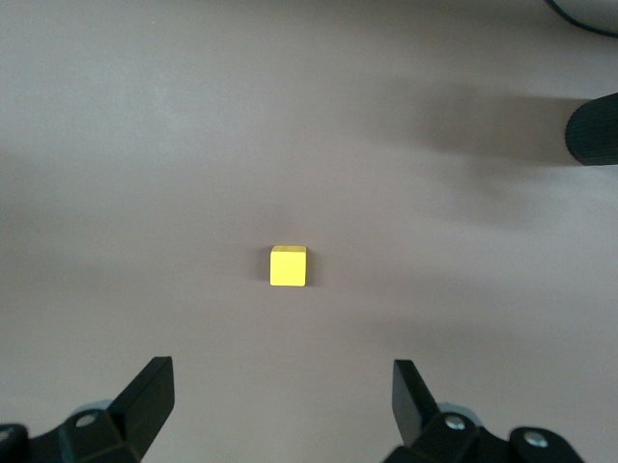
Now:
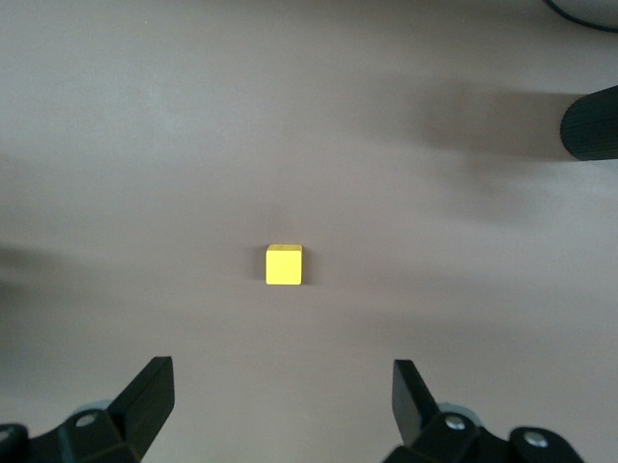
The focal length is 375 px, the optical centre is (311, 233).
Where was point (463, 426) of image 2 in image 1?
on the gripper
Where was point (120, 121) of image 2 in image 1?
[126, 120]
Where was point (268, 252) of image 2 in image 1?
[273, 253]
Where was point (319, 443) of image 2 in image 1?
[320, 444]
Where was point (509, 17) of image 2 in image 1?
[515, 22]
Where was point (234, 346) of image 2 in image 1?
[236, 347]
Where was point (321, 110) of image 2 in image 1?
[326, 112]
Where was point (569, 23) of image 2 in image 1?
[575, 28]
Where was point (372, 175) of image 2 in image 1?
[377, 177]
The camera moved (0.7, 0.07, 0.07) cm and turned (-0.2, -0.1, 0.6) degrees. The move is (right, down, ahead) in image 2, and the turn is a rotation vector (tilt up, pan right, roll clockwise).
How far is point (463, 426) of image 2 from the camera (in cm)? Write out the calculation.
Same point in image 1: it moves with the camera, so can't triangulate
Depth by eye ≈ 10.2 cm
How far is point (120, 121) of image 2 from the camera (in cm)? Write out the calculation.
Same point in image 1: (126, 120)
Lens distortion: small
With the camera's turn undone = (126, 120) rotated by (0.2, 0.1, -0.6) degrees = (125, 121)
Disparity in x = 125 - 120 = 5 px, too small to triangulate
Depth by eye ≈ 54.3 cm
